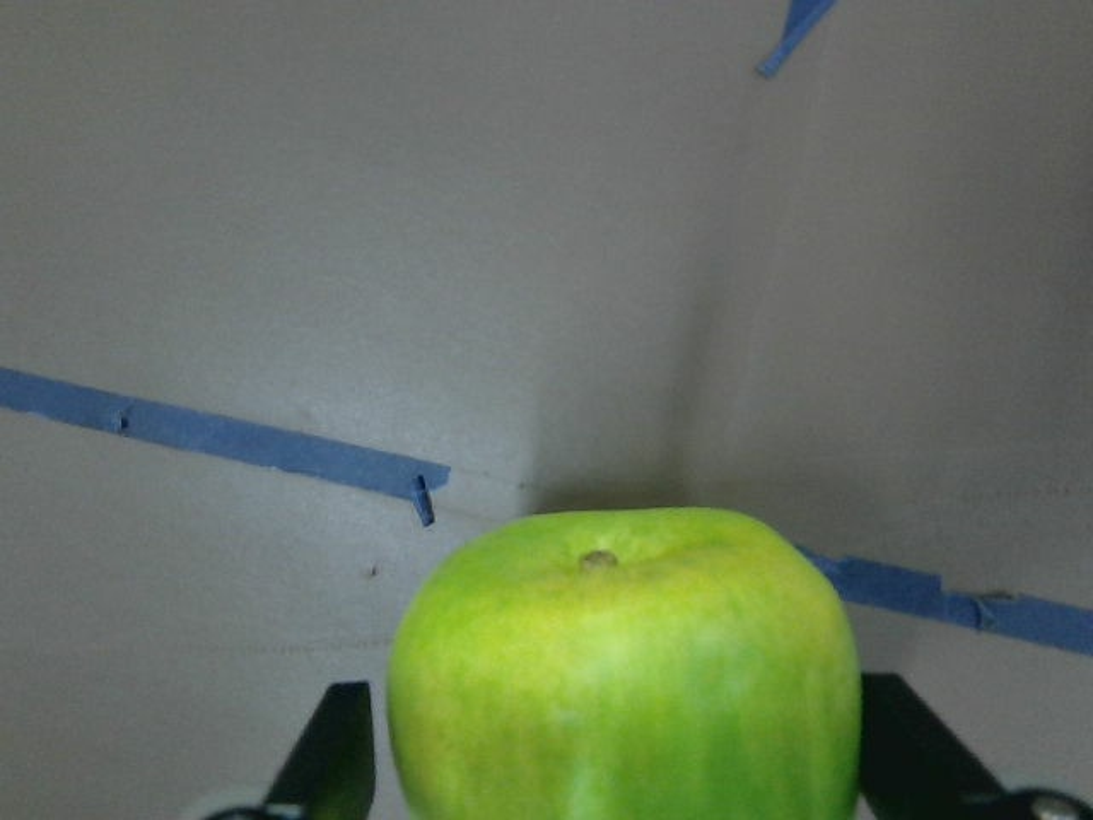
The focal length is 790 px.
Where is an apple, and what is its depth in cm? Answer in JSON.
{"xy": [624, 665], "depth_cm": 12.5}
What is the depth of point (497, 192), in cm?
17.1
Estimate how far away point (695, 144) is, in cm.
16.5
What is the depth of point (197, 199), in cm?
18.0
